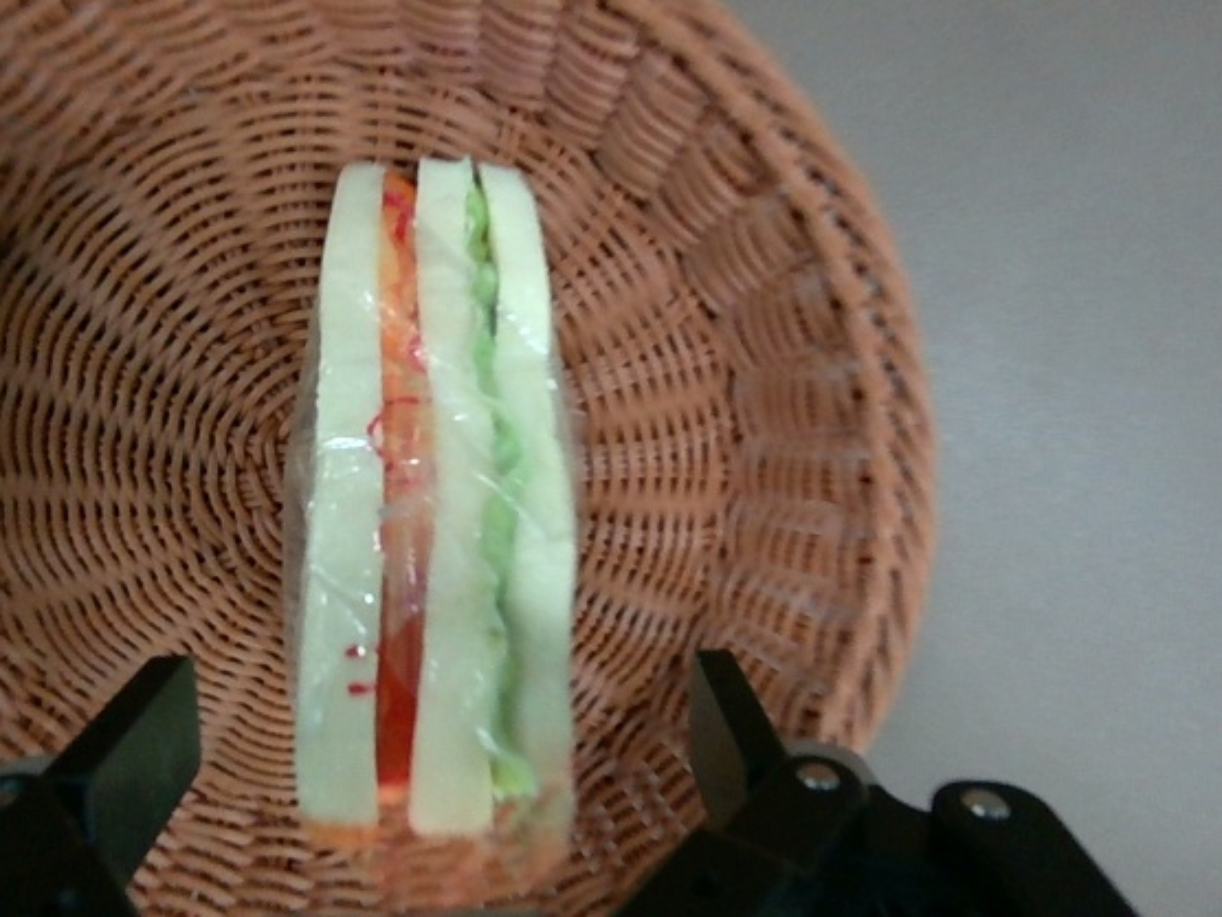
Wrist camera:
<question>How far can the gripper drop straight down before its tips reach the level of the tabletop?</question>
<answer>About 0.096 m</answer>
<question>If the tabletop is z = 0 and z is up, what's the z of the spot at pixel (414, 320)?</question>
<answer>About 0.074 m</answer>
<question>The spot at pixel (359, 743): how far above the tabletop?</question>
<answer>About 0.110 m</answer>
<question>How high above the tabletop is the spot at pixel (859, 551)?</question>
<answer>About 0.053 m</answer>
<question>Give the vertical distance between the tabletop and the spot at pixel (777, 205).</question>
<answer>About 0.051 m</answer>
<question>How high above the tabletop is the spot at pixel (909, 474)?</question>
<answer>About 0.058 m</answer>
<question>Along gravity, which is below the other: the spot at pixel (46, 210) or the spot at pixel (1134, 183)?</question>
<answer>The spot at pixel (1134, 183)</answer>
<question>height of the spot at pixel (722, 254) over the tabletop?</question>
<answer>About 0.032 m</answer>
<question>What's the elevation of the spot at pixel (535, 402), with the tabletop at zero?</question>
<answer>About 0.078 m</answer>
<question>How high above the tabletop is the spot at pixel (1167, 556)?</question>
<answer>About 0.000 m</answer>
